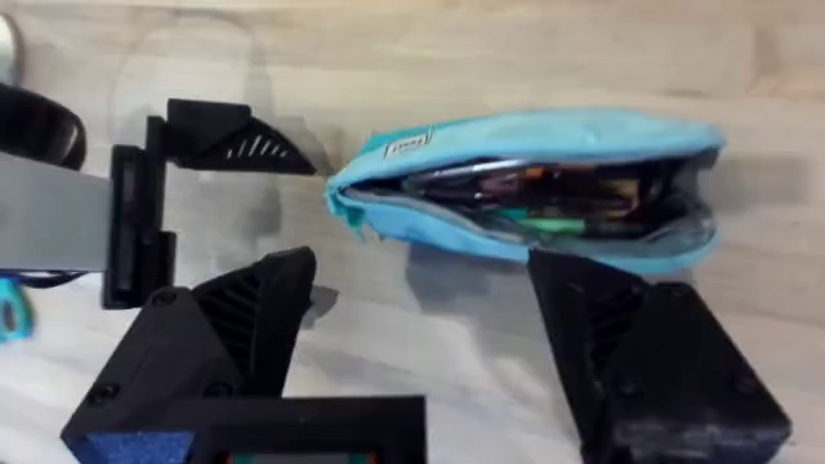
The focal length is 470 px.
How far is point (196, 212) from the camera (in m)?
0.43
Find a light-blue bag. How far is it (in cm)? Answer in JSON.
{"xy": [583, 137], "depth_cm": 24.3}
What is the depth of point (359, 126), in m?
0.38
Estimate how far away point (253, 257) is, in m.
0.41
